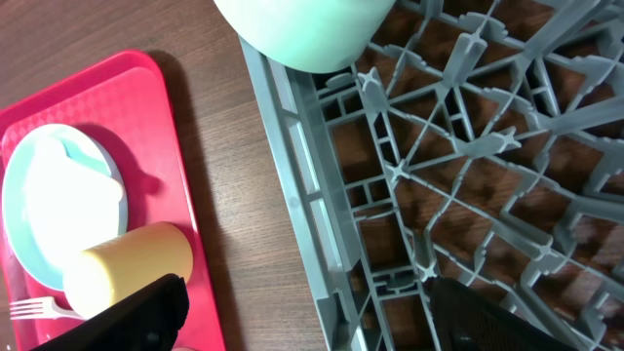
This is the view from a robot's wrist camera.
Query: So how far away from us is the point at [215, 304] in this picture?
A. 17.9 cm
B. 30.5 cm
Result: B
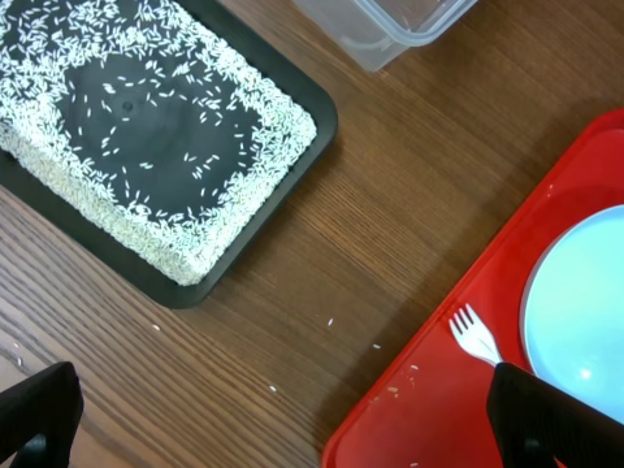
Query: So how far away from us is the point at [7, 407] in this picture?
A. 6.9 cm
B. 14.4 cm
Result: A
